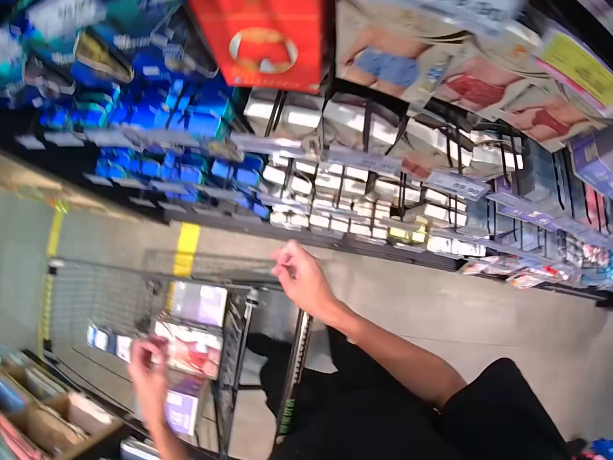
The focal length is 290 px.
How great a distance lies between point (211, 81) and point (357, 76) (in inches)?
10.48

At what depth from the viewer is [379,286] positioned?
1350 mm

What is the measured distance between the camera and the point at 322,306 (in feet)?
1.290

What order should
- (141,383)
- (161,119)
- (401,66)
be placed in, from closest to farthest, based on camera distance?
(401,66), (141,383), (161,119)

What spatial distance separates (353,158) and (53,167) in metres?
1.171

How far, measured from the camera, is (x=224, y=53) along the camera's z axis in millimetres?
305

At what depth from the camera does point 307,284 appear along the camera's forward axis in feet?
1.337

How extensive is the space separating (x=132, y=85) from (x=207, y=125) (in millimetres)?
238

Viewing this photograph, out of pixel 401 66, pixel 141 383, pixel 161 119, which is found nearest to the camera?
pixel 401 66

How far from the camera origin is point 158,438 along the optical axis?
1.066 feet

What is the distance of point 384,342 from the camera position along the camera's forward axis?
1.265 feet

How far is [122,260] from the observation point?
52.92 inches

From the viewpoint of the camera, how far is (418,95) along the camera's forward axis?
0.347m

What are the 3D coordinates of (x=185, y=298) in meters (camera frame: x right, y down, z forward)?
(-0.354, 0.199, 0.787)

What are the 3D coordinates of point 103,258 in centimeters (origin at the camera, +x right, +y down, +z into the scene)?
(-116.6, 14.8, 138.1)

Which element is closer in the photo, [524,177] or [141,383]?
[141,383]

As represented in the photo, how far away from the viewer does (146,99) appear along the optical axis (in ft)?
1.573

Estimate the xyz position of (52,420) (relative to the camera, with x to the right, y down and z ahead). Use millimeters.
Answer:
(-1264, 936, 785)

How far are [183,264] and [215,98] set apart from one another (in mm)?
1107

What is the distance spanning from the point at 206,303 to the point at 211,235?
2.129ft

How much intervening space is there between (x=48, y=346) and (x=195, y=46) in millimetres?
1013

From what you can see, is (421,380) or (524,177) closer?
(421,380)
